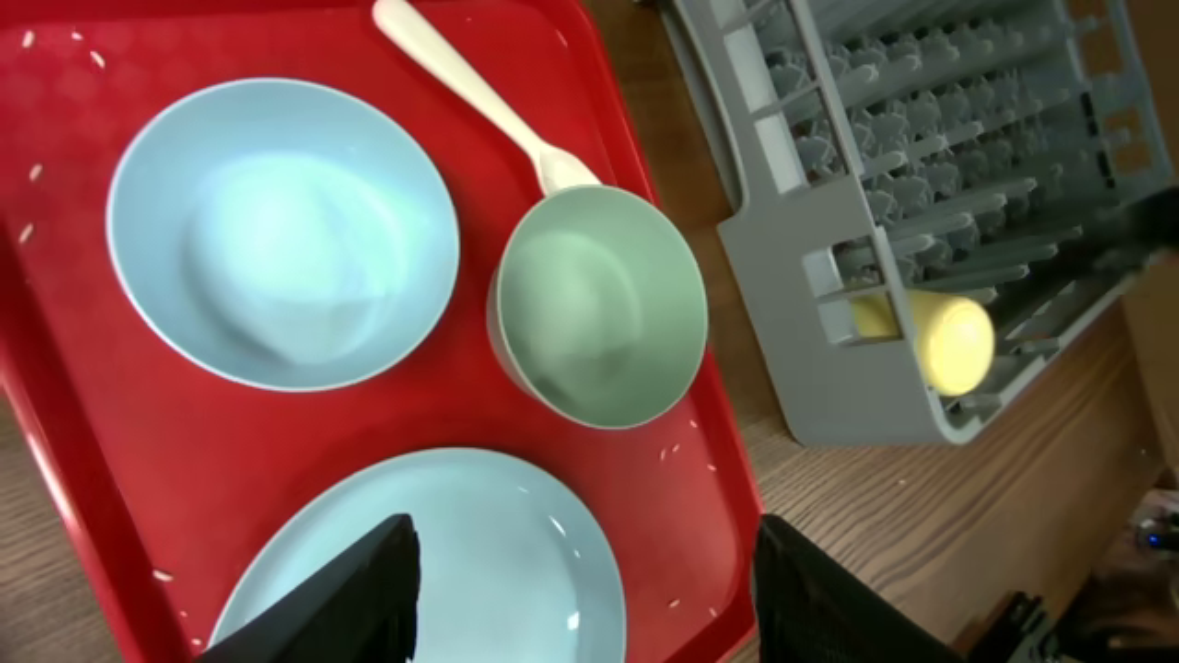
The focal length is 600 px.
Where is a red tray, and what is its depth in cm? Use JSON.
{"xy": [83, 459], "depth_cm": 21.7}
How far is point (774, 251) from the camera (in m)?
0.369
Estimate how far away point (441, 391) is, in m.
0.290
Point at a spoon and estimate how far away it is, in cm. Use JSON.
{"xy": [468, 93], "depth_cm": 30.5}
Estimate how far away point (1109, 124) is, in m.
0.584
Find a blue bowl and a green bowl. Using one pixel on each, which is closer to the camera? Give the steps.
Blue bowl: at (277, 232), depth ≈ 25.8 cm
Green bowl: at (599, 302), depth ≈ 33.8 cm
Comparison: 25.8 < 33.8
Closer to the camera: blue bowl
